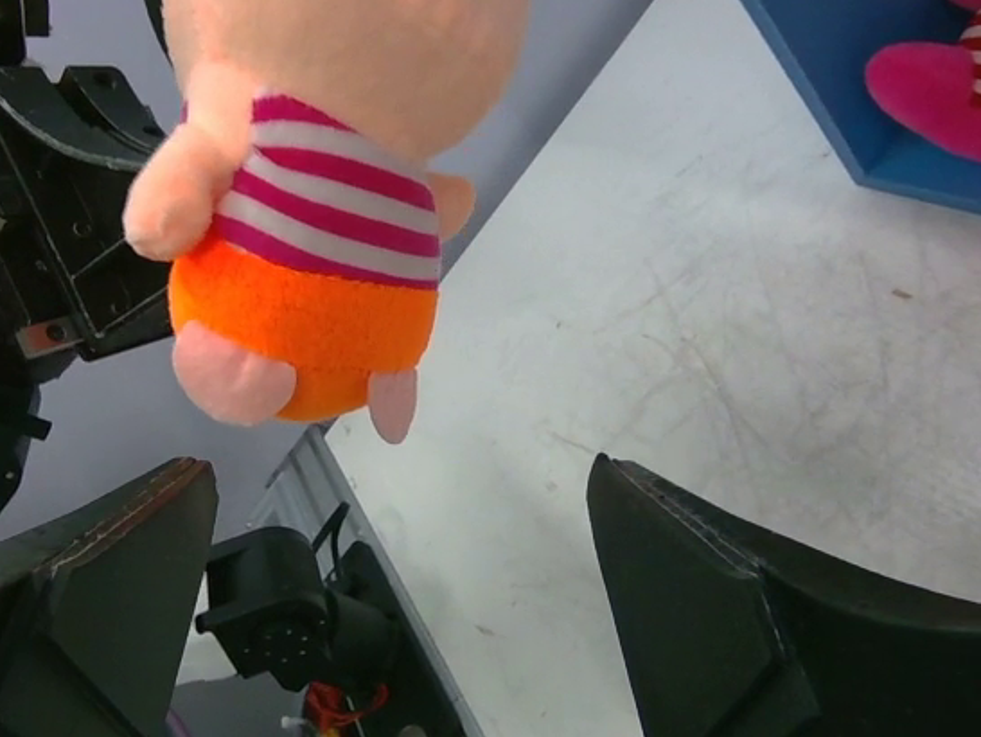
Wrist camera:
How far away does the plush toy at pixel (336,63) sit from the point where this was shot? roughly 0.16 m
Where's the plush toy at pixel (336,63) relative to the claw, left or right? left
